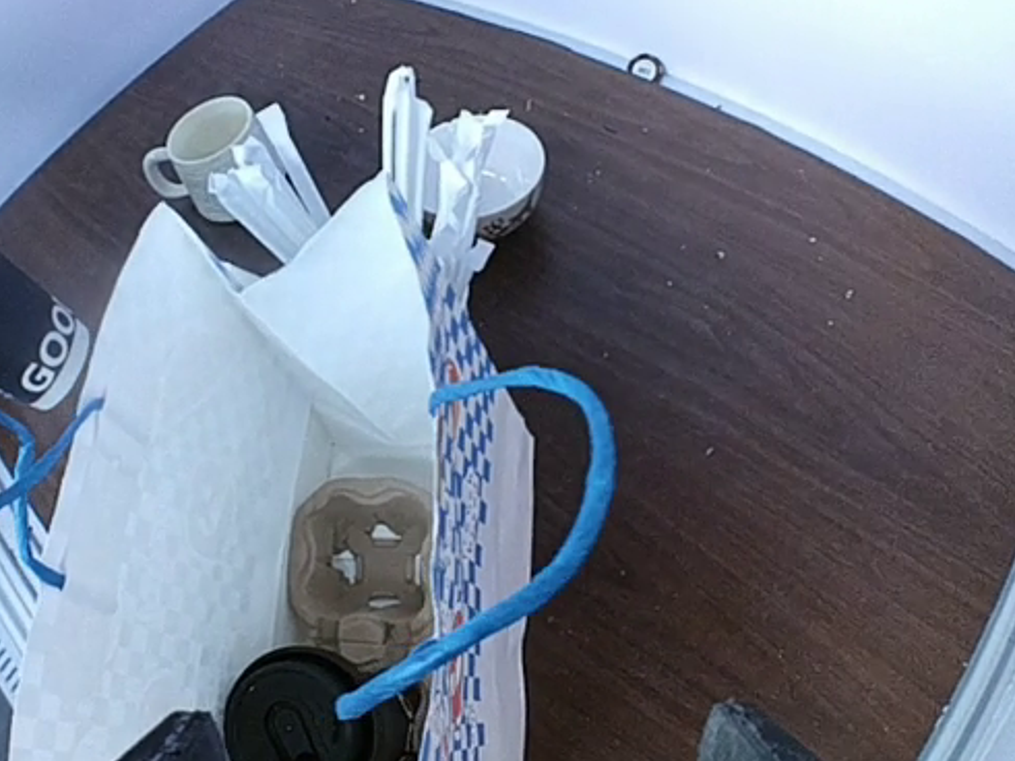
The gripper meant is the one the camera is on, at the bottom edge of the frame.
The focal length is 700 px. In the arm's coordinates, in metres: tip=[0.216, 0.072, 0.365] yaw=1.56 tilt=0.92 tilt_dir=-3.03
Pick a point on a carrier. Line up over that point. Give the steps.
Carrier: pixel (366, 561)
Where the gripper would land: (548, 731)
Offset right in the picture ≈ -0.121 m
Offset up in the picture ≈ 0.121 m
Picture right, in the arm's axes = (cos(yaw), sin(yaw)) = (cos(1.56), sin(1.56)) = (0.011, 1.000)
Picture up, in the arm's axes = (-sin(yaw), cos(yaw)) = (-1.000, 0.011)
Move = offset right * picture right + offset up * picture up = -0.121 * (0.011, 1.000) + 0.121 * (-1.000, 0.011) = (-0.122, -0.120) m
New position = tip + move = (0.216, 0.072) + (-0.122, -0.120) = (0.094, -0.048) m
Distance to move = sqrt((-0.122)^2 + (-0.120)^2) = 0.171 m
Lined up to begin with (within 0.02 m)? 0.171 >= 0.02, so no
